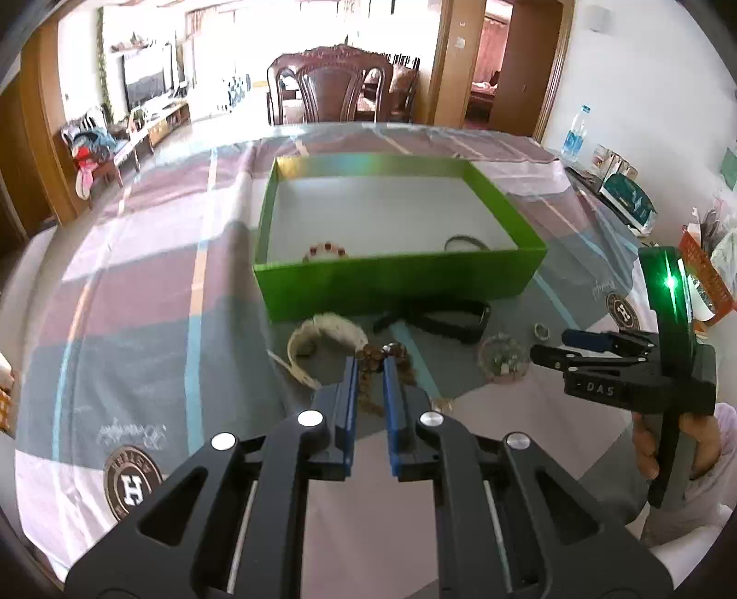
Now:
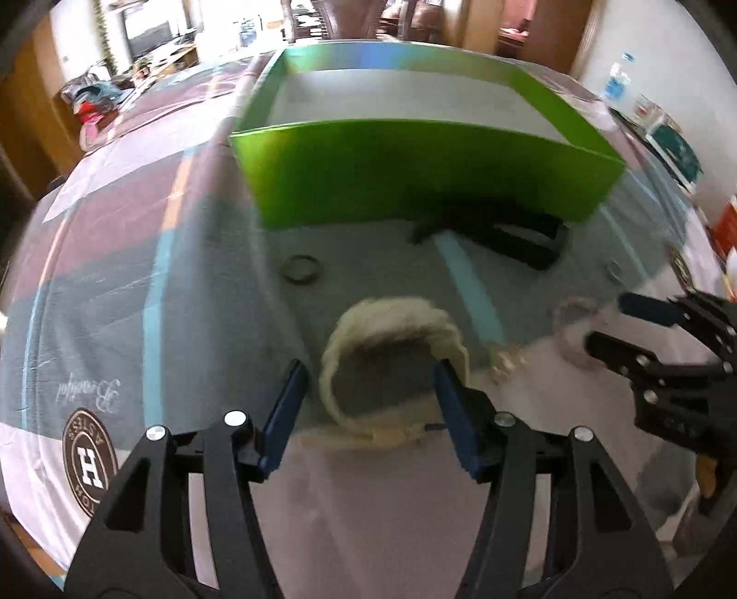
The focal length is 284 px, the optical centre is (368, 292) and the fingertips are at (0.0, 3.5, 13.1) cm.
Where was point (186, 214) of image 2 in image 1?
[209, 305]
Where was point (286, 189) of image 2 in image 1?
[287, 299]
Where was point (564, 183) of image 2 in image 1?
[492, 277]
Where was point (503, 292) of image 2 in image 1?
[439, 363]
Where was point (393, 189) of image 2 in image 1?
[360, 296]
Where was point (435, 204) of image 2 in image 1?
[392, 300]
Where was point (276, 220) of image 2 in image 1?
[278, 316]
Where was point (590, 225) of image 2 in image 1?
[523, 297]
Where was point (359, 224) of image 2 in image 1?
[337, 318]
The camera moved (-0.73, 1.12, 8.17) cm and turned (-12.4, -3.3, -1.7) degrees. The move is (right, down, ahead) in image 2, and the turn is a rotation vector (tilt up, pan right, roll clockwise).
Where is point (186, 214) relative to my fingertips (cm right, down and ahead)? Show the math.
In image 1: (209, 305)
Lens distortion: too large to triangulate
Estimated depth ≈ 16.4 cm
Right of the camera ≈ -12.8 cm
Down from the camera ≈ -5.5 cm
From the fingertips = (right, down, depth) - fingertips = (-12.8, -5.5, 16.4) - (0.0, 3.5, 13.1) = (-12.8, -9.0, 3.3) cm
Between the fingers? no
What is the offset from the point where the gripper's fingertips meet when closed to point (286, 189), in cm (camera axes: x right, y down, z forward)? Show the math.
In image 1: (287, 299)
Lens distortion: too large to triangulate
Estimated depth ≈ 14.4 cm
Right of the camera ≈ -4.5 cm
Down from the camera ≈ -5.7 cm
From the fingertips = (right, down, depth) - fingertips = (-4.5, -5.7, 14.4) - (0.0, 3.5, 13.1) = (-4.5, -9.2, 1.3) cm
Between the fingers? no
